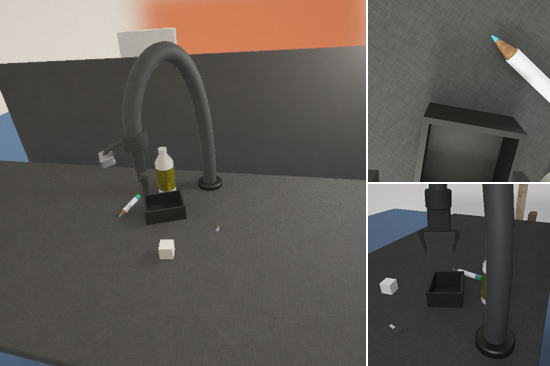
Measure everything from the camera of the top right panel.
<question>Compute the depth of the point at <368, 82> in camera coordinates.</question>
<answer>About 9.0 inches</answer>
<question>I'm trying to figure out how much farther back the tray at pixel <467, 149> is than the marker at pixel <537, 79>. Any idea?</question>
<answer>About 1.3 inches</answer>
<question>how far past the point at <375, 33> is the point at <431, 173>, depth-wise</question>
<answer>About 1.5 inches</answer>
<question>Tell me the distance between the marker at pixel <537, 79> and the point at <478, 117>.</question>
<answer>About 2.9 inches</answer>
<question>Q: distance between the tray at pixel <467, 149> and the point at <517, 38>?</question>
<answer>About 5.7 inches</answer>
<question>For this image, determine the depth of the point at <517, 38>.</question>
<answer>About 8.7 inches</answer>
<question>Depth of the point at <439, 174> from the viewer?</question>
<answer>About 10.0 inches</answer>
